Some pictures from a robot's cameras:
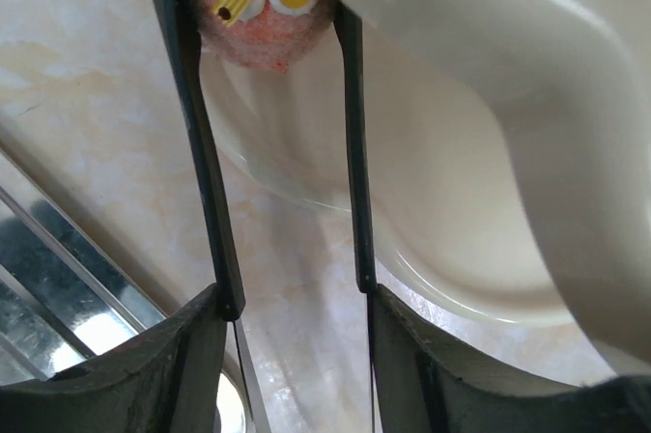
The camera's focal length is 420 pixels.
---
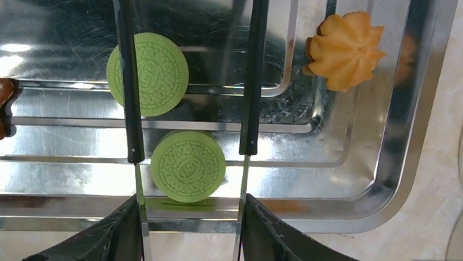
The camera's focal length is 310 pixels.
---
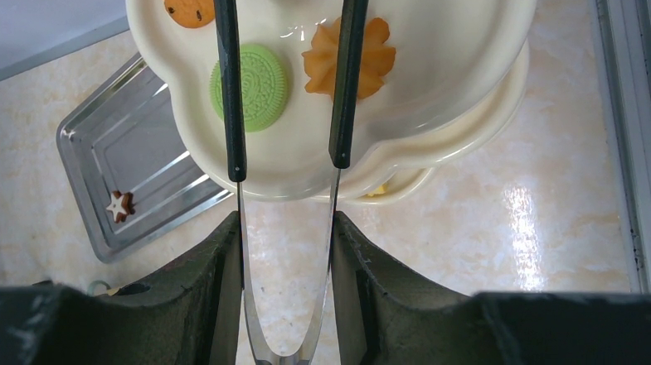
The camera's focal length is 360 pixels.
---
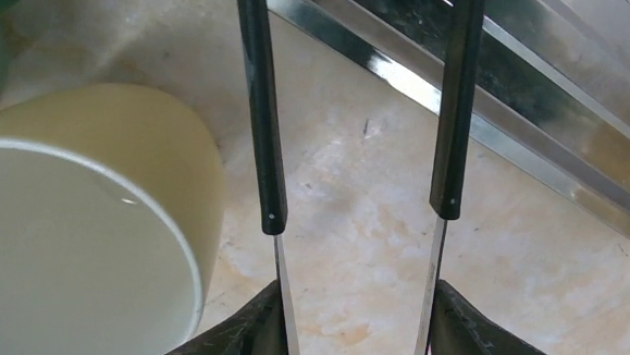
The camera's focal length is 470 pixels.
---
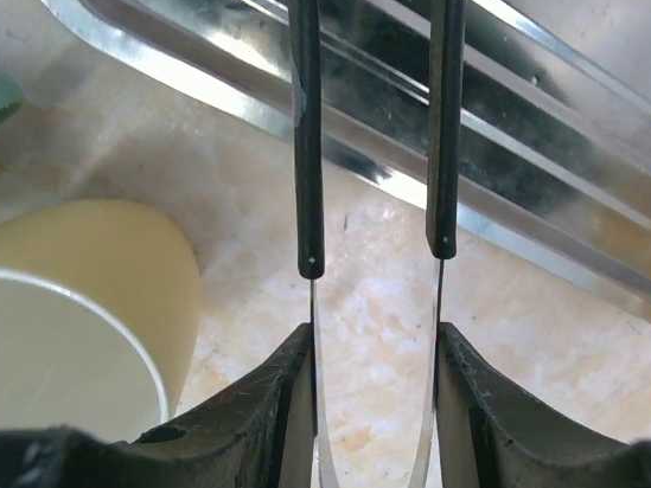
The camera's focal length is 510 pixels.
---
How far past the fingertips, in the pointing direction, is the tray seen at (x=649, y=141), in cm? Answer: 11.8 centimetres.
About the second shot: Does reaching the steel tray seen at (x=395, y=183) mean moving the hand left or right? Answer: Right.
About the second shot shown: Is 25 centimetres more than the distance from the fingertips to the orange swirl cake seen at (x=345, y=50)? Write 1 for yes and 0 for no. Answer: 1
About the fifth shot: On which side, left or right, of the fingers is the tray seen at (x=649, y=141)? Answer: Right.
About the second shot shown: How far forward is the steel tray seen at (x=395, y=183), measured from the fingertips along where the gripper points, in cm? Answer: 3.0 centimetres.
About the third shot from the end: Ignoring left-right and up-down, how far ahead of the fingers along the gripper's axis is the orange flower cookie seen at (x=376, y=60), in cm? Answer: 5.7 centimetres.
